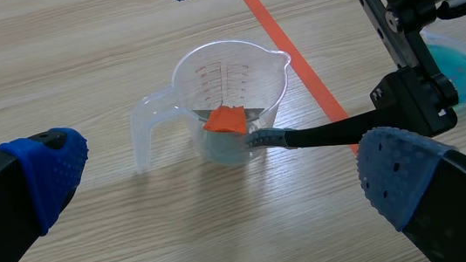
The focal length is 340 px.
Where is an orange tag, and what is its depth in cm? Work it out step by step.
Pixel: (224, 120)
Edge pixels: (209, 118), (246, 120)
Span in pixels = sqrt((246 - 209)**2 + (120 - 118)**2) = 37 px
Physical span ~ 2.8 cm
Depth = focal length * physical span / span in pixels = 340 * 2.8 / 37 = 25.7 cm
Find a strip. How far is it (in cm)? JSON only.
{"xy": [310, 78], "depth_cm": 38.7}
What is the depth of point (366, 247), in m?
0.276
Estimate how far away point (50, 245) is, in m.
0.298
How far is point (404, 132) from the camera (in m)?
0.092
